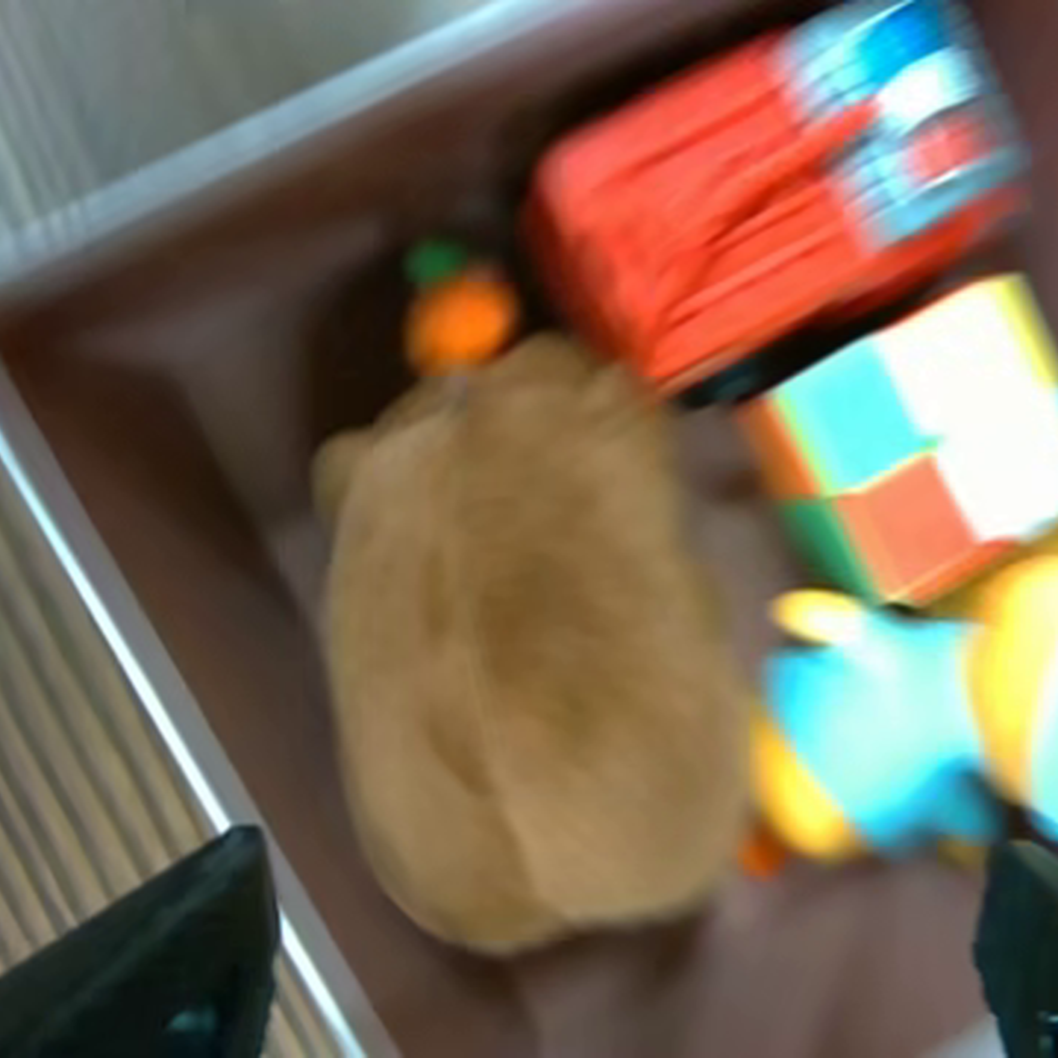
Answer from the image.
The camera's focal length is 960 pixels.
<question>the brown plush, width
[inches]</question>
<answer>2.8</answer>
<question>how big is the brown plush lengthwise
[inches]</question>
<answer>4.1</answer>
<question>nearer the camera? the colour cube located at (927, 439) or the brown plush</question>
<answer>brown plush</answer>
